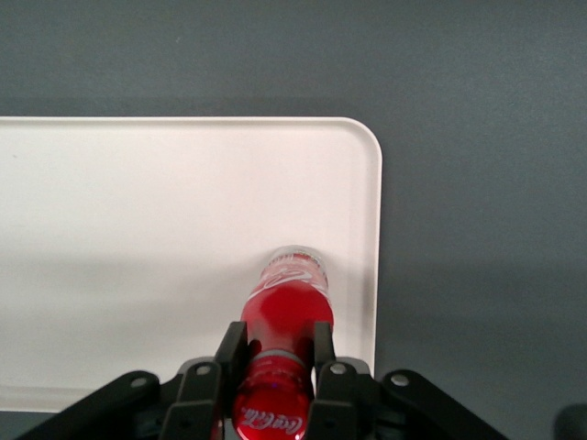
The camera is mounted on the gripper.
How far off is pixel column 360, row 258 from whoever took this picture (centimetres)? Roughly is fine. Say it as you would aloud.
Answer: thirty-one centimetres
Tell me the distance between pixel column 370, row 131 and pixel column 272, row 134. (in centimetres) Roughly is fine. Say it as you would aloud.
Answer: eight centimetres
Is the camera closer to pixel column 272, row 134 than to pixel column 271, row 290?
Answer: no
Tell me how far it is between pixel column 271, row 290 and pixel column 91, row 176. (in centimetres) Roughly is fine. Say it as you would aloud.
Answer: twenty-two centimetres
